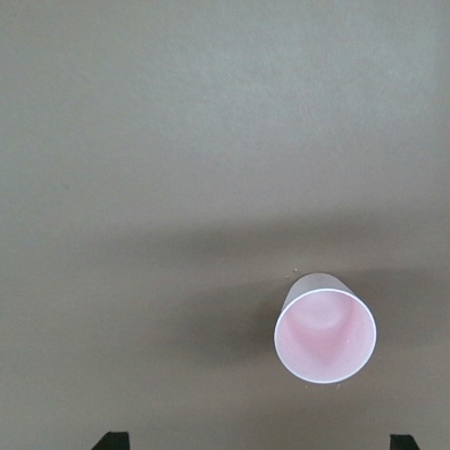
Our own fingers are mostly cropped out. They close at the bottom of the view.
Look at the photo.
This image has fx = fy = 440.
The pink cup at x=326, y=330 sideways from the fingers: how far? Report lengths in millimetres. Right 44 millimetres
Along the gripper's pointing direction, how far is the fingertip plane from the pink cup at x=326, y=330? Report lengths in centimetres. 24.5 centimetres
